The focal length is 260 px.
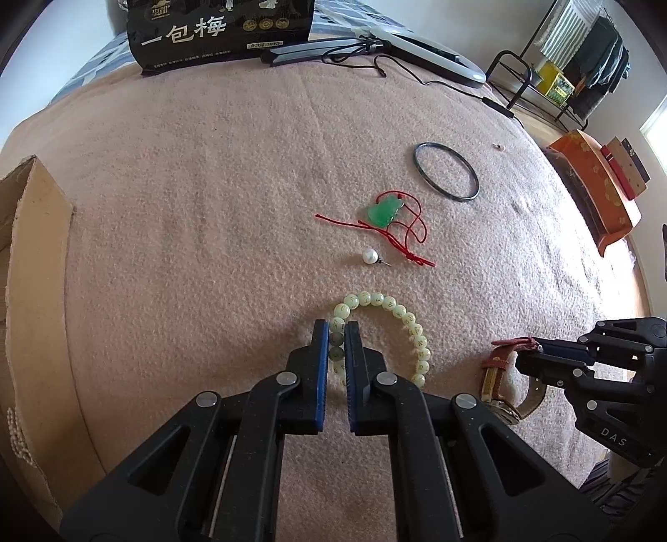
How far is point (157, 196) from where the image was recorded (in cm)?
14.0

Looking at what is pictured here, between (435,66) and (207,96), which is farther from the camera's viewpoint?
(435,66)

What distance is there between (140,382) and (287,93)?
0.26 meters

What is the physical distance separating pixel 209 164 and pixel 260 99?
0.313 feet

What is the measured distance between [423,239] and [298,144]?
116 millimetres

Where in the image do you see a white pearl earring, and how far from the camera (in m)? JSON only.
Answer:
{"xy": [370, 255], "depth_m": 0.147}

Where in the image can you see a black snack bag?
[220, 31]

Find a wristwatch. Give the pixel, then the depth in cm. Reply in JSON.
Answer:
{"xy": [495, 375], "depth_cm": 12.3}

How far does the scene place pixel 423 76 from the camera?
0.30 meters

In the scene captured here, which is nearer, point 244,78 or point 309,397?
point 309,397

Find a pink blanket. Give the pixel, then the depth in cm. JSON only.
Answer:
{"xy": [208, 187], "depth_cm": 15.0}

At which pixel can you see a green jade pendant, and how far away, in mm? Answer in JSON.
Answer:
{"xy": [384, 211], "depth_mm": 168}

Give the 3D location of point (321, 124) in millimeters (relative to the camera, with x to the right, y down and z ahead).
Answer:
(-11, -117, 196)

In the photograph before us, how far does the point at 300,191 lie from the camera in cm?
16.3

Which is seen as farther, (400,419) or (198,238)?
(198,238)

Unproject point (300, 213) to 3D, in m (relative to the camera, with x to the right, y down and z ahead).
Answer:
(-0.021, -0.030, 0.156)

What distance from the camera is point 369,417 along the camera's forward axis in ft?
0.22

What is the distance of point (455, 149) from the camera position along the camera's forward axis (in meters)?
0.22

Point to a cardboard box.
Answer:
(29, 217)

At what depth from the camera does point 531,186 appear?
0.24 meters

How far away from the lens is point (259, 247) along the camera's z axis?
141 millimetres

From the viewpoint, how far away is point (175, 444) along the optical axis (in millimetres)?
48

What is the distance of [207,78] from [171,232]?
20.7cm
